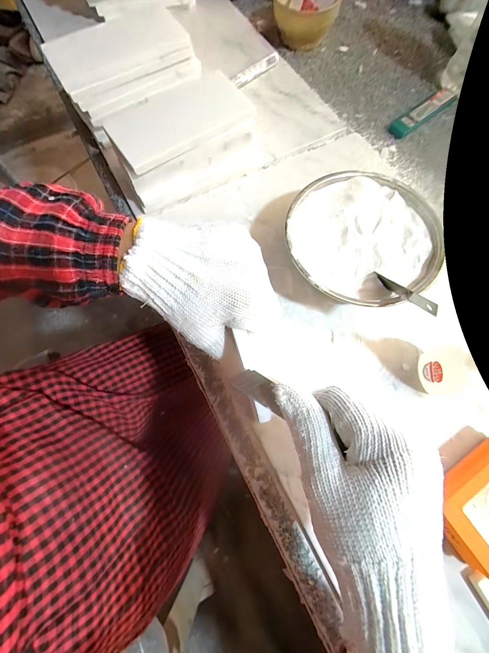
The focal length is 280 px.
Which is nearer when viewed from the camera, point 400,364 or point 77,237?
point 77,237

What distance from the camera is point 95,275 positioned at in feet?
0.61

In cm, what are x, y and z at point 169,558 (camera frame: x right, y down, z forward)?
(-9.6, 29.8, 35.9)

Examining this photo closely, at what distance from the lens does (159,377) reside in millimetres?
445

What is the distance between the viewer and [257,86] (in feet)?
1.36

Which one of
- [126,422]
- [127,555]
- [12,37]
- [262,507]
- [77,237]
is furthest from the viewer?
[12,37]

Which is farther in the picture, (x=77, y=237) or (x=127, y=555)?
(x=127, y=555)

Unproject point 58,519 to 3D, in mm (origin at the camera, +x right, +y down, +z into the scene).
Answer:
(-166, 172, 250)

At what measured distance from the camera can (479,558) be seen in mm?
210

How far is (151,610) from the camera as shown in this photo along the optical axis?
1.088ft

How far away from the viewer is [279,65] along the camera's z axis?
16.40 inches

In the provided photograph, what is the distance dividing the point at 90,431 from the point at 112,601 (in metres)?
0.17

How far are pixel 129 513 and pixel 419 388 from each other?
345 mm

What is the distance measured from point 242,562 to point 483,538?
906 millimetres

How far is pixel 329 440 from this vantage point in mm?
165

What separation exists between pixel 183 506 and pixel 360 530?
1.095 ft

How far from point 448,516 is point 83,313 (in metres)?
1.23

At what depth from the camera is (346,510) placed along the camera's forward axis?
14.1 centimetres

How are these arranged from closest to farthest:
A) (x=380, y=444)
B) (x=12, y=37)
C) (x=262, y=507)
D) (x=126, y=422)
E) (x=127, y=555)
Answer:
(x=380, y=444), (x=262, y=507), (x=127, y=555), (x=126, y=422), (x=12, y=37)

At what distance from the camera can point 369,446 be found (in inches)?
5.86

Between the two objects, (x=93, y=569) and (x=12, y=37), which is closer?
(x=93, y=569)

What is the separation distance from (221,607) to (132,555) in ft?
2.73

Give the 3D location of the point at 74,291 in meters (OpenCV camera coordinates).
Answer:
(-0.115, -0.023, 0.191)
